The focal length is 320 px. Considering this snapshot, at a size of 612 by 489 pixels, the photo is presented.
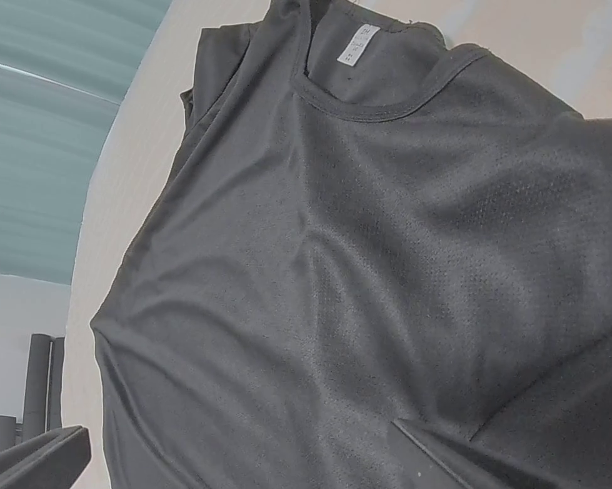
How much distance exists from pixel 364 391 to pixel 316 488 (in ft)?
0.197

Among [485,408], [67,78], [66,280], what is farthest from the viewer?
[66,280]

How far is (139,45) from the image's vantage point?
4.071 feet

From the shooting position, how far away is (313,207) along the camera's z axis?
0.199 metres

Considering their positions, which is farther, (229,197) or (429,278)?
(229,197)

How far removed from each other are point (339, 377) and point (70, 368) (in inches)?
36.14

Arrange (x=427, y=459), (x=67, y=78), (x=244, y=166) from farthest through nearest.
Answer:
(x=67, y=78)
(x=244, y=166)
(x=427, y=459)

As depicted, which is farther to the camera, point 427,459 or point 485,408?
point 485,408

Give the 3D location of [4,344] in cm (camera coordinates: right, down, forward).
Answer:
(-207.4, 69.0, 156.1)

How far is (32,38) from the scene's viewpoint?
97.6 centimetres

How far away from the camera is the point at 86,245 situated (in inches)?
36.42

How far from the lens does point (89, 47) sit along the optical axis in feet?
3.741

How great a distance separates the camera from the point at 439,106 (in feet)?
0.500

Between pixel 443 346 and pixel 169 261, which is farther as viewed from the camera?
pixel 169 261

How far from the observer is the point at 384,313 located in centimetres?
14.9

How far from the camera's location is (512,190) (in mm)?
122

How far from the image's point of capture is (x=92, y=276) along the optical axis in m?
0.705

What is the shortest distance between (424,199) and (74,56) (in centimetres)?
170.5

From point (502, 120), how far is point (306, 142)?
0.123m

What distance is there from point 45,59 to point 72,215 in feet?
3.348

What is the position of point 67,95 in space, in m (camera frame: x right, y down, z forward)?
(-1.132, -0.774, 1.247)

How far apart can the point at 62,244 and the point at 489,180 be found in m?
2.476

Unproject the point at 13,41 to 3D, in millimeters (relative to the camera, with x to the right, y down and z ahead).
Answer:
(-1240, -970, 936)
